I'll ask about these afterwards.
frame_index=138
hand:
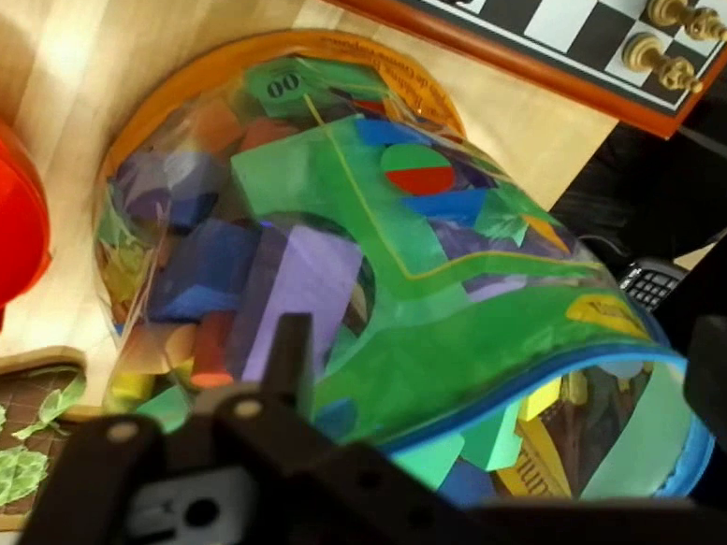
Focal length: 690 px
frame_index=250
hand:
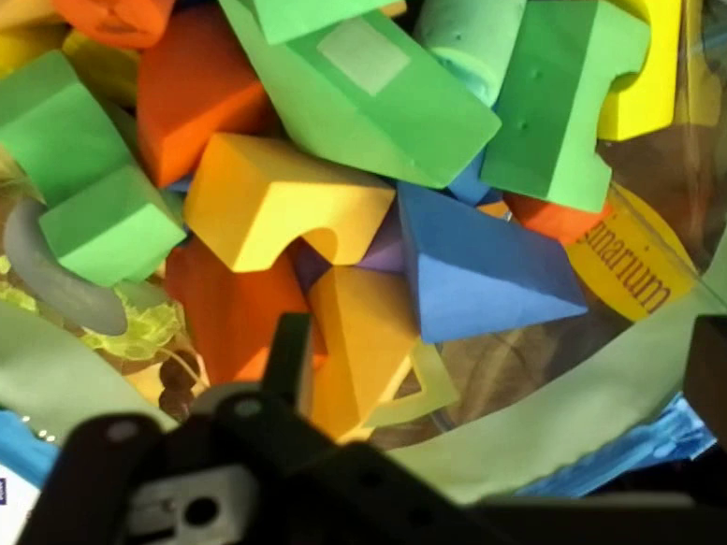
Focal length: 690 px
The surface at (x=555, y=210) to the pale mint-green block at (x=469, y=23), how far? About 108 millimeters.
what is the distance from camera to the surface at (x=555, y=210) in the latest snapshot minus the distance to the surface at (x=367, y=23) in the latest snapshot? 82 millimeters.
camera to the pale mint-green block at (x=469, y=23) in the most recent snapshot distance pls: Looks like 248 millimeters.
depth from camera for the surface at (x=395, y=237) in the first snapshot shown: I'd estimate 297 millimeters.
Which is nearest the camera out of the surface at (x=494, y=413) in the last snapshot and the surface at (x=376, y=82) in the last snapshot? It's the surface at (x=376, y=82) in the last snapshot.
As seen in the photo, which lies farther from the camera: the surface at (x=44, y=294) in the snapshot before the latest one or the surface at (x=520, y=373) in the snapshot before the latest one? The surface at (x=44, y=294) in the snapshot before the latest one.
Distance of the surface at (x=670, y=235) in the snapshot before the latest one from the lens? 1934 millimeters.
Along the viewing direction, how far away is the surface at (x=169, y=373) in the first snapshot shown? 366 millimeters, roughly.
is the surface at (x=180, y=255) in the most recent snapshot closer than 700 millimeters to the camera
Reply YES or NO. YES
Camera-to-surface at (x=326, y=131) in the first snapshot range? 349 millimeters.
